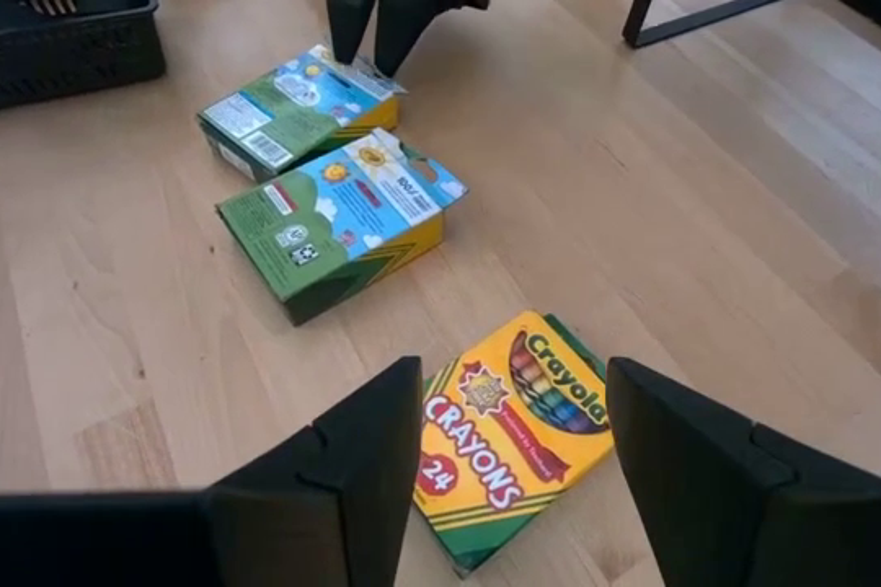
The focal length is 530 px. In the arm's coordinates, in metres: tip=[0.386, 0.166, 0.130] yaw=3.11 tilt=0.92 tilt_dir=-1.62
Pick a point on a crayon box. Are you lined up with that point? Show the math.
Crayon box: at (508, 432)
Where the gripper would land, going straight down: (490, 498)
Gap right in the picture ≈ 0.007 m
Gap up in the picture ≈ 0.026 m
Picture right, in the arm's axes = (cos(yaw), sin(yaw)) = (cos(3.11), sin(3.11)) = (-1.000, 0.032)
Picture up, in the arm's axes = (-sin(yaw), cos(yaw)) = (-0.032, -1.000)
Move = gap right * picture right + gap up * picture up = 0.007 * (-1.000, 0.032) + 0.026 * (-0.032, -1.000) = (-0.008, -0.026) m
Target = tip + move = (0.386, 0.166) + (-0.008, -0.026) = (0.378, 0.140) m
Distance to move = sqrt((-0.008)^2 + (-0.026)^2) = 0.027 m
Lined up (within 0.02 m)? 0.027 >= 0.02, so no
